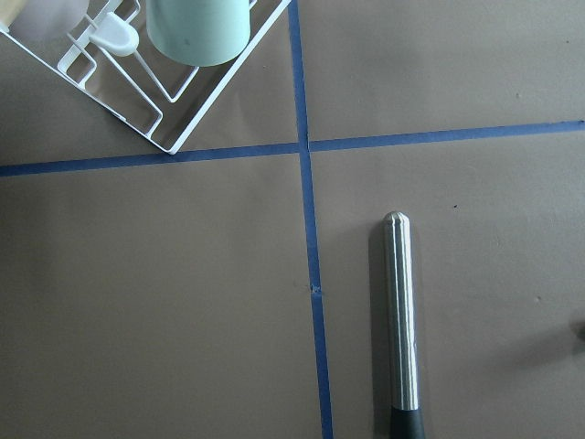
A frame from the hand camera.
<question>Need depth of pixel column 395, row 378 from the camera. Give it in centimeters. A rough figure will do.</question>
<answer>37cm</answer>
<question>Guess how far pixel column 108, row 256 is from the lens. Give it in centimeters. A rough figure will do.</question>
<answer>39cm</answer>
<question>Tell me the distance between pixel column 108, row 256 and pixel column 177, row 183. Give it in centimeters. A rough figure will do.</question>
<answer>9cm</answer>
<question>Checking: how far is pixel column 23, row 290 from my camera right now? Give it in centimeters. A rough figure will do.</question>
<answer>38cm</answer>
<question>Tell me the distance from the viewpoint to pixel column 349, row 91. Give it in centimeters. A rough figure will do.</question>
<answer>40cm</answer>
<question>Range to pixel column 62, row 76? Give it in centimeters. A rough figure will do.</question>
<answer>38cm</answer>
